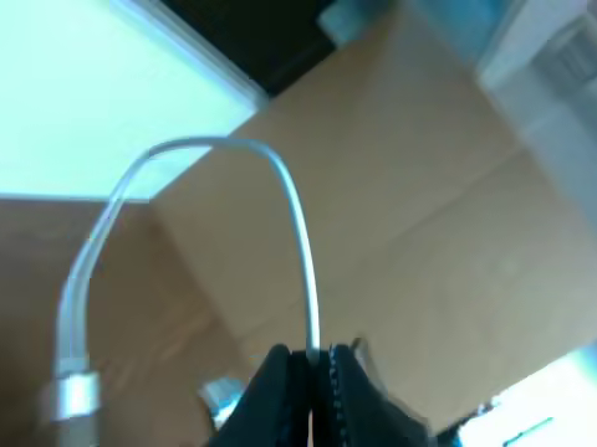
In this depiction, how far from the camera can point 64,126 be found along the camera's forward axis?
579 millimetres

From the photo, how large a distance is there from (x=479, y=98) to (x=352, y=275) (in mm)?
452

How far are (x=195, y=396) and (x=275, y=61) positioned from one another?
0.70 meters

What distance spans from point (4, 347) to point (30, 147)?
0.27 meters

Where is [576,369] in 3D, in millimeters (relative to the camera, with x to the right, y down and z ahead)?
(1832, 963, 2576)

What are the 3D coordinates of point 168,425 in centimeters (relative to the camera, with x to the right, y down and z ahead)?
(-20.6, 32.1, 64.4)

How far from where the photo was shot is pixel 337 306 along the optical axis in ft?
2.96

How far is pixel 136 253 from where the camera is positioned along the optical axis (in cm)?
84.6

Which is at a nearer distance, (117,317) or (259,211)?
(117,317)

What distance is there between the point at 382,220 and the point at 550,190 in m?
0.34

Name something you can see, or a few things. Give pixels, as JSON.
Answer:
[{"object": "white cable", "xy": [299, 236]}]

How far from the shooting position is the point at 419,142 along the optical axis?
2.762 ft

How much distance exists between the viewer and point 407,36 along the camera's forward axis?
83.6 centimetres

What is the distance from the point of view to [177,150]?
0.87 m

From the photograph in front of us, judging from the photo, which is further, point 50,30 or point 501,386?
point 501,386

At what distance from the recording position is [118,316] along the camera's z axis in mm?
694

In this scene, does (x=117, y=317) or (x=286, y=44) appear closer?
(x=117, y=317)

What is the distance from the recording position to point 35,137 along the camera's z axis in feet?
1.86
